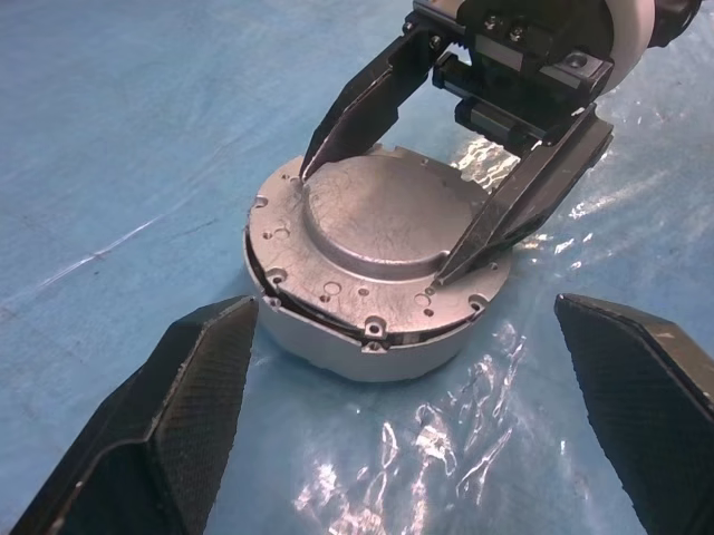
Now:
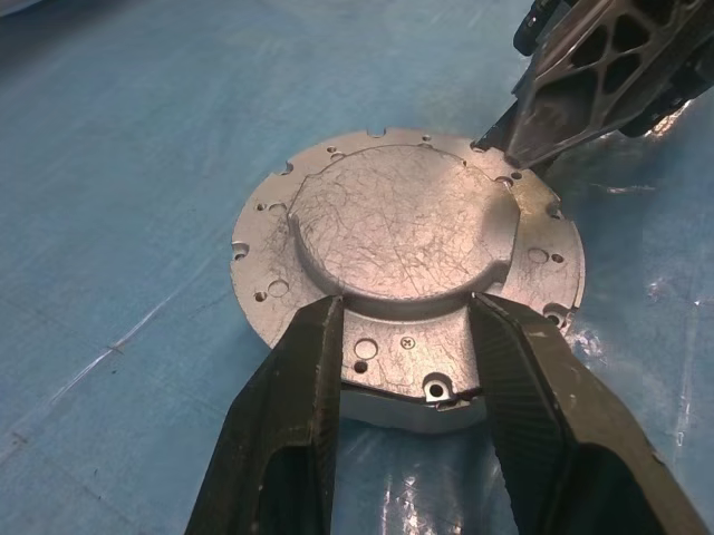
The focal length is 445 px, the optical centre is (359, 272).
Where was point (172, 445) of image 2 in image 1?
[144, 330]
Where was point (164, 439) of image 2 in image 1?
[138, 326]
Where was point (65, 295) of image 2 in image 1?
[52, 208]
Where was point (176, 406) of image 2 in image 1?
[150, 303]
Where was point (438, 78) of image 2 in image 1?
hidden
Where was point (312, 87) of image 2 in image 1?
[289, 75]
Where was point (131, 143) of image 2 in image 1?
[119, 90]
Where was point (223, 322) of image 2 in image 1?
[194, 248]
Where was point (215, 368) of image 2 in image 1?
[184, 280]
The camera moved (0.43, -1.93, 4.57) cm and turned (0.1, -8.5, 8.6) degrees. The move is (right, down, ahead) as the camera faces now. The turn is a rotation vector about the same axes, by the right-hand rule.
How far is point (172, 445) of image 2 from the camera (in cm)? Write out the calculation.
In image 1: (144, 330)
Lens distortion: small
Corrected for the turn = (144, 330) rotated by (-0.1, 8.5, -8.6) degrees = (231, 353)
Shift in y = 353 − 445 = -92 px
Pixels from centre = 353 − 272 = 81 px
Depth = (focal length × move down − pixels from centre × move ahead) ÷ shift = (445 × (-1.93) − 81 × 4.57) ÷ (-92) = (-858.85 − 370.17) ÷ (-92) = -1229.02 ÷ (-92) = 13.4 cm
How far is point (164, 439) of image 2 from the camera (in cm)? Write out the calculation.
In image 1: (138, 326)
Lens distortion: small
Corrected for the turn = (138, 326) rotated by (-0.1, 8.5, -8.6) degrees = (225, 349)
Shift in y = 349 − 439 = -90 px
Pixels from centre = 349 − 272 = 77 px
Depth = (focal length × move down − pixels from centre × move ahead) ÷ shift = (445 × (-1.93) − 77 × 4.57) ÷ (-90) = (-858.85 − 351.89) ÷ (-90) = -1210.74 ÷ (-90) = 13.5 cm
